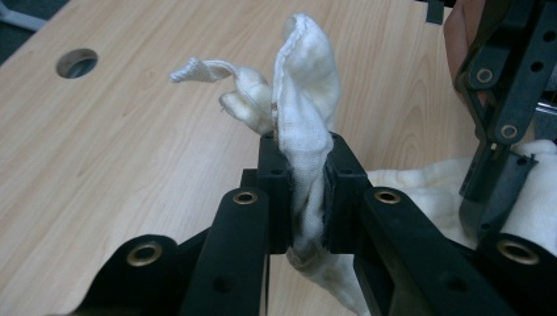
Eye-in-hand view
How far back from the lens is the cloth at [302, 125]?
9.5 cm

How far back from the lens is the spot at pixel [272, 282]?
23.1 cm

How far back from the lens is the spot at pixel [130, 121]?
30.5 cm

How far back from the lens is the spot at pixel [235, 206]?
7.2 cm

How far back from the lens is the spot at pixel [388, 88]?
31.9 cm

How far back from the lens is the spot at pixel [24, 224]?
25.7 cm

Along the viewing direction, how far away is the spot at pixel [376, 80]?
32.4 cm

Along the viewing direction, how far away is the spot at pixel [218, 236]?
6.1 cm

